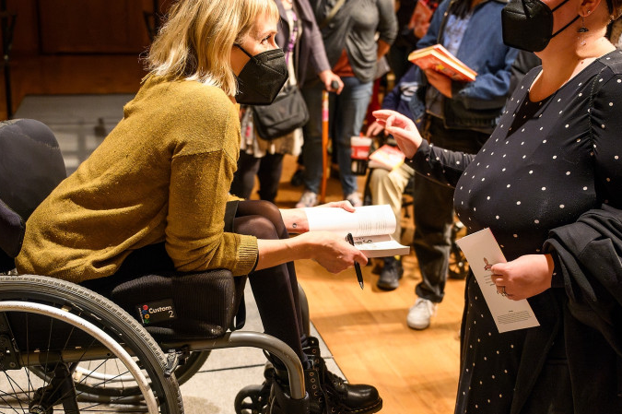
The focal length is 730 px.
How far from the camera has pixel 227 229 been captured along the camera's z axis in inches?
68.8

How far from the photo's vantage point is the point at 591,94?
46.5 inches

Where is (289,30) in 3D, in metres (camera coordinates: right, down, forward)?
(-0.10, -0.84, 3.53)

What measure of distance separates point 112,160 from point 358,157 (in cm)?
168

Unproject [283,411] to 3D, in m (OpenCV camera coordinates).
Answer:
(-0.07, 0.51, 1.82)

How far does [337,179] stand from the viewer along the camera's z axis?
4896 mm

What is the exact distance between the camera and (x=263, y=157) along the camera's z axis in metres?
3.82

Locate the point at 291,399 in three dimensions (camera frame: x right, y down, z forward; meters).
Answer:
(-0.05, 0.46, 1.73)

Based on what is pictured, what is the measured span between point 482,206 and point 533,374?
0.31 metres

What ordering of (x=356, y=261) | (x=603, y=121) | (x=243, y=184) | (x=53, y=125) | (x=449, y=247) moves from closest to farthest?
(x=603, y=121) < (x=356, y=261) < (x=449, y=247) < (x=243, y=184) < (x=53, y=125)

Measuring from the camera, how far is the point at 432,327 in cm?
294

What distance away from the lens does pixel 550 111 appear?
1256 mm

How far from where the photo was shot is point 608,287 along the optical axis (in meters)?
1.10

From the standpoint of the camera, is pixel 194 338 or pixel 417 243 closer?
pixel 194 338

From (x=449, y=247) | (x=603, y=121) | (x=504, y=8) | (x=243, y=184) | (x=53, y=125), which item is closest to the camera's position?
(x=603, y=121)

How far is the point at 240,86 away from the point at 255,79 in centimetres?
5

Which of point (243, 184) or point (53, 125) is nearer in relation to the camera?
point (243, 184)

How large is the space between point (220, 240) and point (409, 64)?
346 centimetres

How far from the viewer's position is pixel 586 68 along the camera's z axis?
1.23 meters

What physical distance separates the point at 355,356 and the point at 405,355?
191 millimetres

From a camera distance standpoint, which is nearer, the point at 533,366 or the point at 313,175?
the point at 533,366

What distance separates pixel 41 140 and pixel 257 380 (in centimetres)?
107

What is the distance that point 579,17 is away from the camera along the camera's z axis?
4.16 ft
